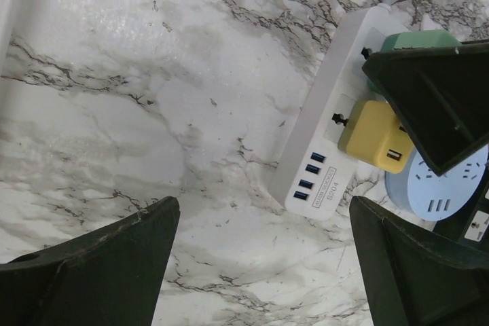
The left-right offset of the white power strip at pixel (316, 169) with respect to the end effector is 3.5 cm right.
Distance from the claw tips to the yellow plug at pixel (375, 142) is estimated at 8.2 cm.
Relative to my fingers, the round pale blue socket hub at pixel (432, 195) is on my right.
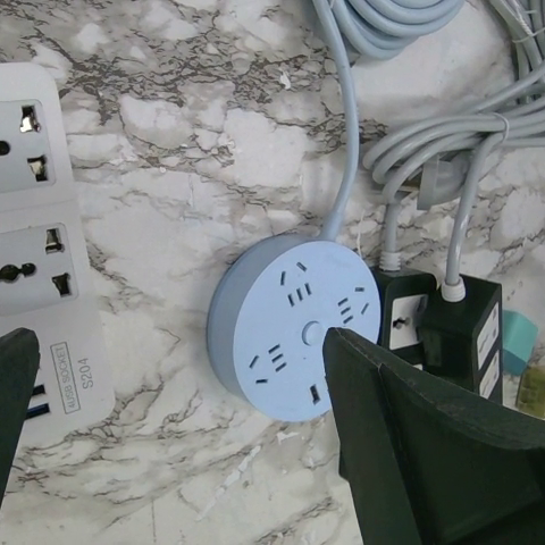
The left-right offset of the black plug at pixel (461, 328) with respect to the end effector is 16.2 cm right.
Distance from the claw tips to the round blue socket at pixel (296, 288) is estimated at 13.7 cm.
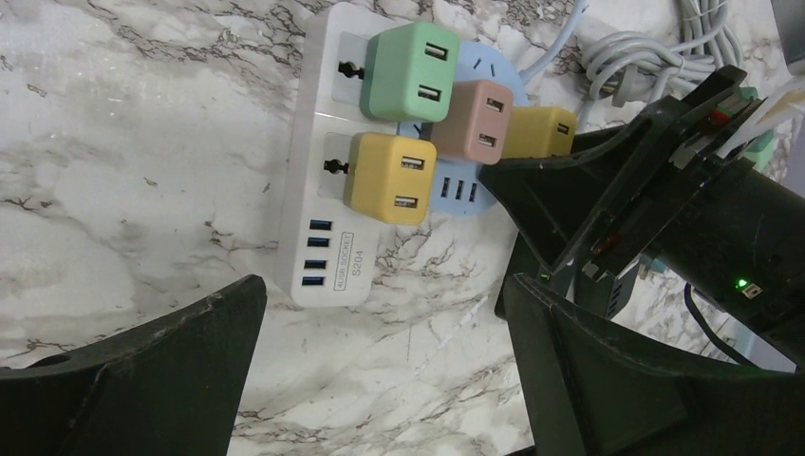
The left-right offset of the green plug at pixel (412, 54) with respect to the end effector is 1.1 cm right.
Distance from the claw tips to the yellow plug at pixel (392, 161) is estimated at 6.1 cm.
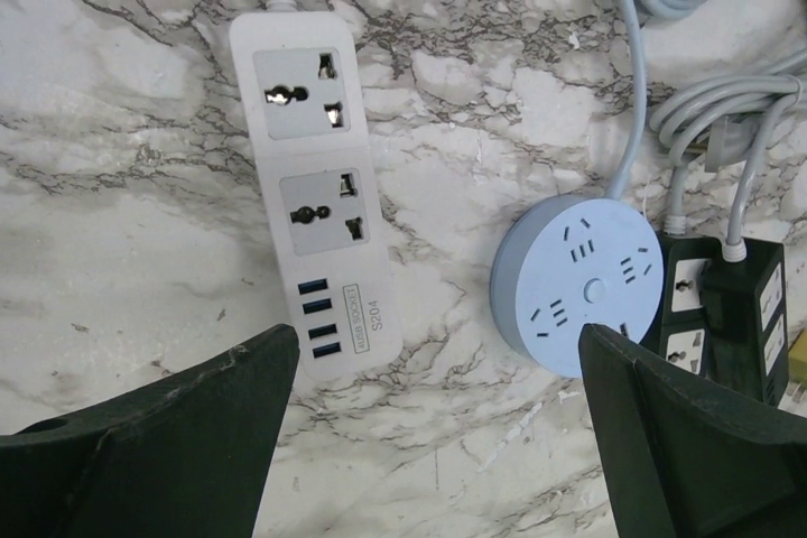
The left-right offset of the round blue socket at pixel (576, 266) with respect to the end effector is 7.2 cm right.
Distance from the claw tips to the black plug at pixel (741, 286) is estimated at 22.6 cm.
